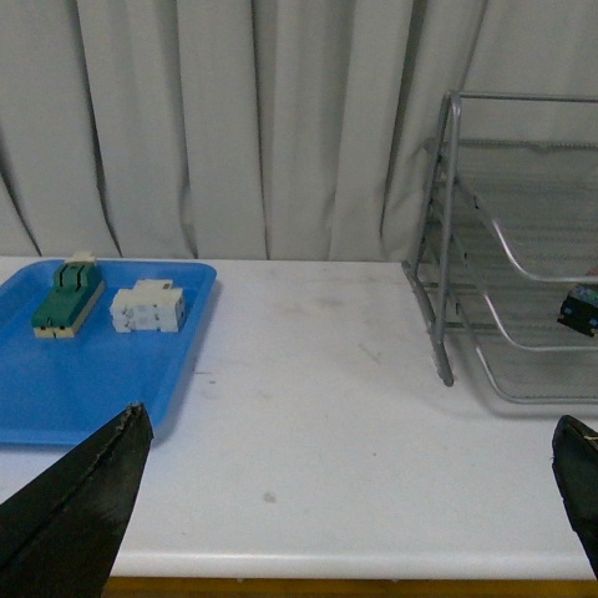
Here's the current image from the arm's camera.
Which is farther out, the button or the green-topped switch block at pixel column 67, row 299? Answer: green-topped switch block
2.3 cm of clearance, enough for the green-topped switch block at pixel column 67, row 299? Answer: no
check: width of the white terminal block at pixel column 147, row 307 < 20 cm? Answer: yes
